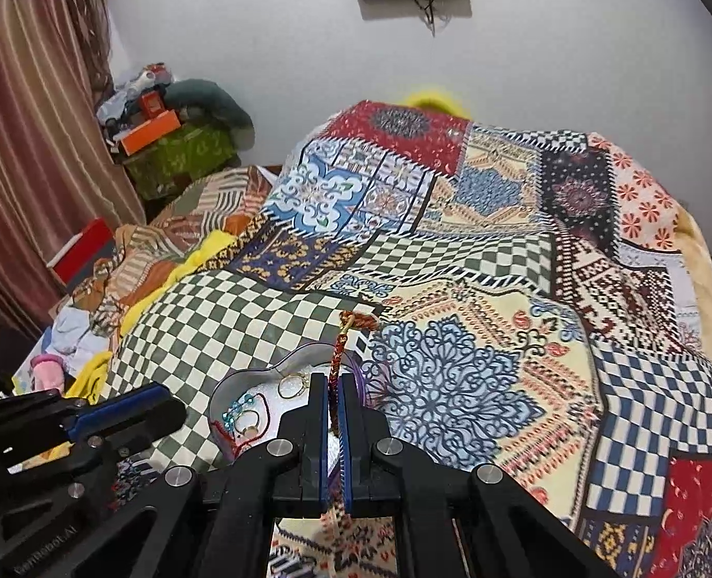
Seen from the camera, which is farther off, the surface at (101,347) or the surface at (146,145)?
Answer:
The surface at (146,145)
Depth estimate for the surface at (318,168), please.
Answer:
0.453 m
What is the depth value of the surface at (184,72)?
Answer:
1.265 m
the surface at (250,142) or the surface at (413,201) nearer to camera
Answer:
The surface at (413,201)
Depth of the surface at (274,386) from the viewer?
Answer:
0.198 m
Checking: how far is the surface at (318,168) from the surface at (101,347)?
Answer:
0.571 m
